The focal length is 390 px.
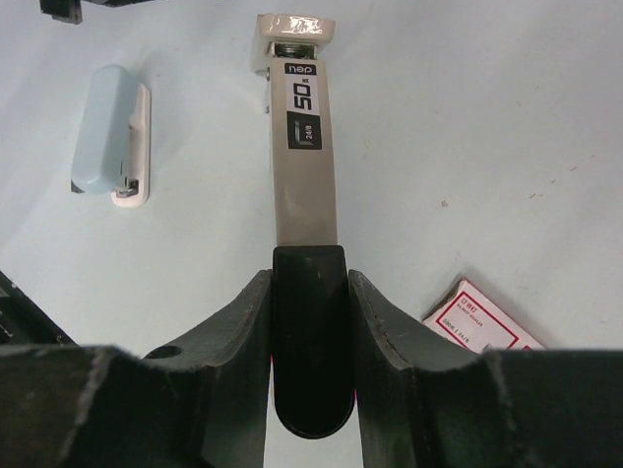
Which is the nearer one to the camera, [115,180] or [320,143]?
[320,143]

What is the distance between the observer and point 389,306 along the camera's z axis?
4.07 inches

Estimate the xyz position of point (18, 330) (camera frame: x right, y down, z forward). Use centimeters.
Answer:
(-24.7, 8.1, 32.2)

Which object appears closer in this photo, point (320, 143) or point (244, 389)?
point (244, 389)

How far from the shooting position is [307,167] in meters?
0.153

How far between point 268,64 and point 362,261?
14.7 centimetres

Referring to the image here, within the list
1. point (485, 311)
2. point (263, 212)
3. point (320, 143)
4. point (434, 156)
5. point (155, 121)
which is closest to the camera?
point (320, 143)

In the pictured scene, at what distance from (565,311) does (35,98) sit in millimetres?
468

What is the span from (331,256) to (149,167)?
0.238 metres

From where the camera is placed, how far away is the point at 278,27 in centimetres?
16.4

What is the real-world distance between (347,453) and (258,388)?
0.185m

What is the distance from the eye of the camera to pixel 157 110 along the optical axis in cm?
32.5

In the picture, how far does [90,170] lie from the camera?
0.266 m

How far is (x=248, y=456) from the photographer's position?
93mm

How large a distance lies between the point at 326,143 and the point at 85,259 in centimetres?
26.1

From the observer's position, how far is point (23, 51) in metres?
0.369

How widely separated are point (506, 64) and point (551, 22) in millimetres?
42

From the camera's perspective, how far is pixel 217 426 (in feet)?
0.212

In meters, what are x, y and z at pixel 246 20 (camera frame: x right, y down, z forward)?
(-0.054, -0.178, 0.320)

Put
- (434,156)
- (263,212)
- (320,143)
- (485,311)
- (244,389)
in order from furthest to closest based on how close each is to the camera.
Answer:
(263,212) > (434,156) > (485,311) > (320,143) > (244,389)

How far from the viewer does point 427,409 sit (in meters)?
0.052

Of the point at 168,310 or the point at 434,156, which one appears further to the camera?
the point at 168,310

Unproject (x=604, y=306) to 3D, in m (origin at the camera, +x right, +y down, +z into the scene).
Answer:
(0.183, 0.045, 0.235)
